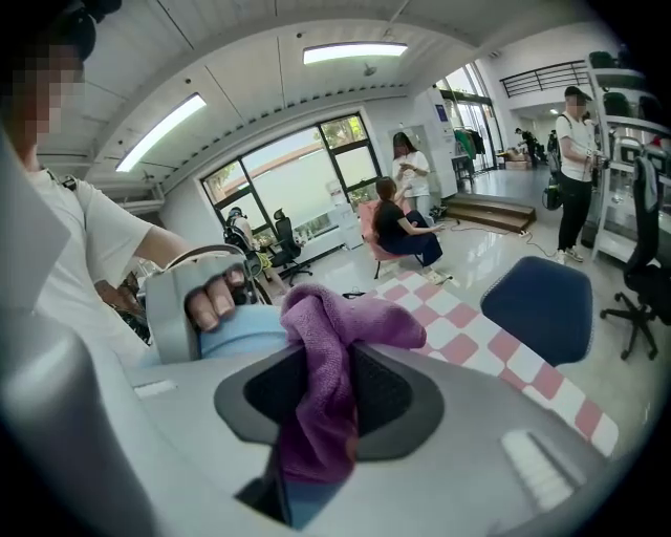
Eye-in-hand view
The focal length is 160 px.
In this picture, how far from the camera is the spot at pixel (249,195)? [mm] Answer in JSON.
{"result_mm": 3144}

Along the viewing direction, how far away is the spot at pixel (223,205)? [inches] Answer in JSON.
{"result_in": 120.8}

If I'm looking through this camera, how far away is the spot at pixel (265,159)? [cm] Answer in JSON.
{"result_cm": 294.0}

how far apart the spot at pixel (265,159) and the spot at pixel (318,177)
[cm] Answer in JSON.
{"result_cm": 121.6}

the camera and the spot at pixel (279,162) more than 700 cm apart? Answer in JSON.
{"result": false}

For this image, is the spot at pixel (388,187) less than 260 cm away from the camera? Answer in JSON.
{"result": true}

